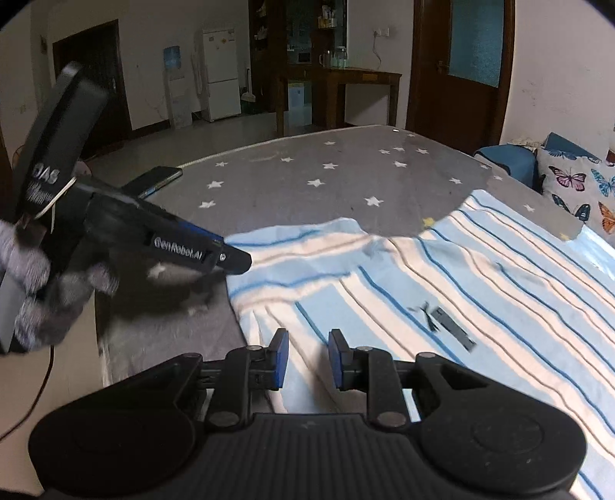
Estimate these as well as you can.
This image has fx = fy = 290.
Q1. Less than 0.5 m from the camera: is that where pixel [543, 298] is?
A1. Yes

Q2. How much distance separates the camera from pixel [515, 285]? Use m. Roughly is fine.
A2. Approximately 0.22 m

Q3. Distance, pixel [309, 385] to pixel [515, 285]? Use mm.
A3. Approximately 213 mm

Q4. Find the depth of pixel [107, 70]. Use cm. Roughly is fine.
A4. Approximately 253 cm

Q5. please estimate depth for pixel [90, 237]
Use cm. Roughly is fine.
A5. Approximately 13 cm

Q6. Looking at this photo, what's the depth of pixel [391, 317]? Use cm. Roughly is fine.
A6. Approximately 20 cm

